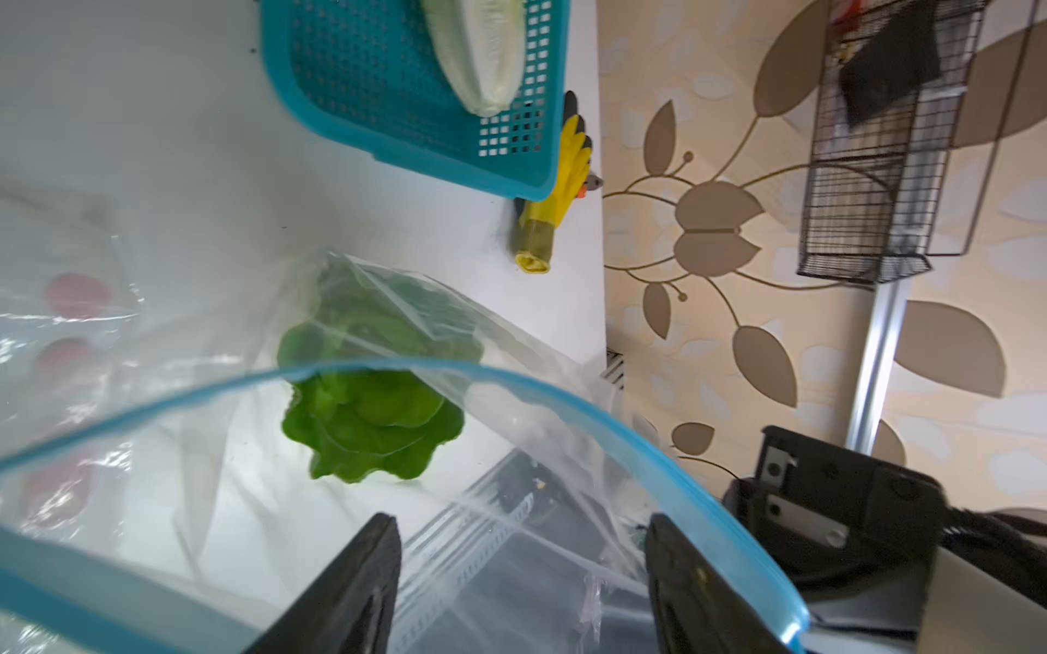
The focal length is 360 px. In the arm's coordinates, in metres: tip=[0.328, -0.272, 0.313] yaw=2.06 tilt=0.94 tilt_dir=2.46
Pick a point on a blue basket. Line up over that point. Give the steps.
Blue basket: at (350, 60)
Where the gripper would land: (222, 360)
Error right in the picture: about 0.107 m
Error up in the picture: about 0.230 m
Picture right, in the arm's axes = (cos(yaw), sin(yaw)) = (cos(2.06), sin(2.06)) = (-0.470, 0.883)
Picture up, in the arm's axes = (-sin(yaw), cos(yaw)) = (-0.883, -0.470)
Move = error right * picture right + error up * picture up = 0.107 * (-0.470, 0.883) + 0.230 * (-0.883, -0.470) = (-0.253, -0.014) m
New position = tip + move = (0.328, -0.272) + (-0.253, -0.014) = (0.075, -0.286) m
Length of the move = sqrt((-0.253)^2 + (-0.014)^2) = 0.253 m
Already lined up (within 0.02 m)? 0.253 >= 0.02, so no
